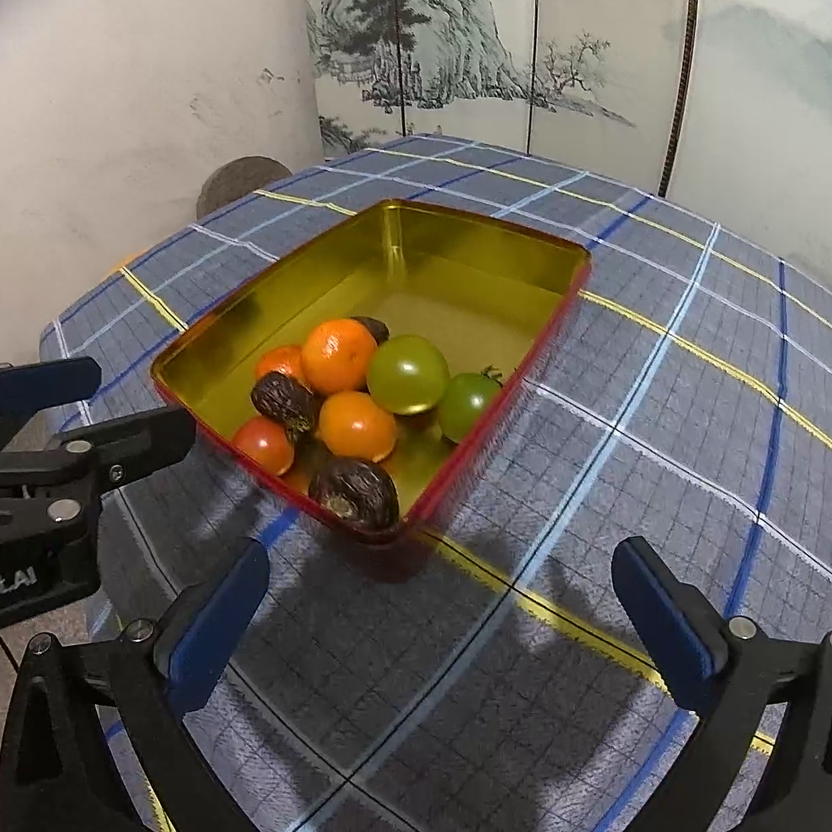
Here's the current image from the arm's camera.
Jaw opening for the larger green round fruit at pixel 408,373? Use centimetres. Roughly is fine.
I'd put it at 4 cm.
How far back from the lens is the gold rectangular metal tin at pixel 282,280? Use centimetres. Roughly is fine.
Close to 26 cm.
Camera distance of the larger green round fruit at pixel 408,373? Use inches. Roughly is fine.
Maybe 7 in.
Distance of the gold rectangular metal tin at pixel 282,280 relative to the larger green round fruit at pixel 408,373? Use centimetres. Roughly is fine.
Around 14 cm, point to point.
